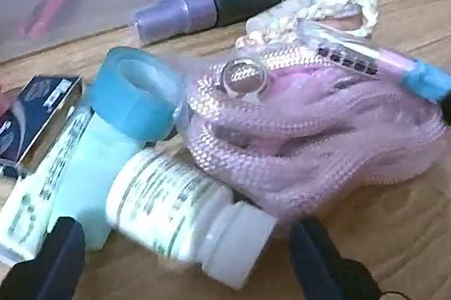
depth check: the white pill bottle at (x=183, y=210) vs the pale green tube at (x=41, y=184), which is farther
the pale green tube

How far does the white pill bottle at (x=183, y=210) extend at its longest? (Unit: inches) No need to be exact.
2 in

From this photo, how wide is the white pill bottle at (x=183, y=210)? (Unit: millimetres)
28 mm

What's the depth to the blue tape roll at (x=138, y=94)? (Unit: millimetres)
139 mm

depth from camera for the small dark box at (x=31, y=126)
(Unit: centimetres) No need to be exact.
14 cm

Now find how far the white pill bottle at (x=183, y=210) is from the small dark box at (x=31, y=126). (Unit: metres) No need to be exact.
0.07 m

